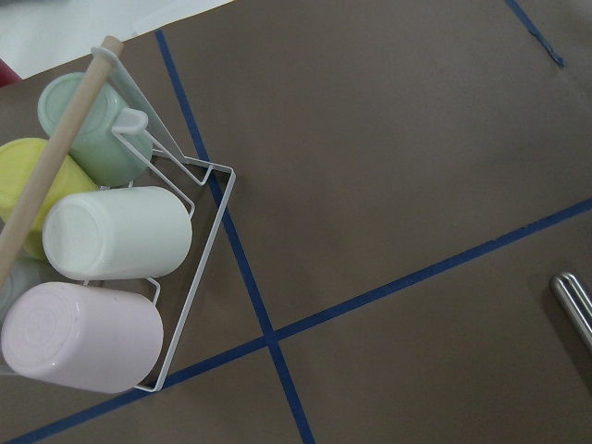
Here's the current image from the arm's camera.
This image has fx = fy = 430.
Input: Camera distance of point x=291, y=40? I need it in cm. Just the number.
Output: 51.0
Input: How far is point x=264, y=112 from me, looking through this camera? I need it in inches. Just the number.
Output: 18.9
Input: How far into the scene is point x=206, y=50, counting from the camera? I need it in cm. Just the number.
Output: 51.4
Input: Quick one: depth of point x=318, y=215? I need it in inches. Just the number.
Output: 17.2
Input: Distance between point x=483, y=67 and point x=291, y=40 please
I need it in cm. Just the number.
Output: 22.0
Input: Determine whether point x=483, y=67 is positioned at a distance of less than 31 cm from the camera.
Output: no
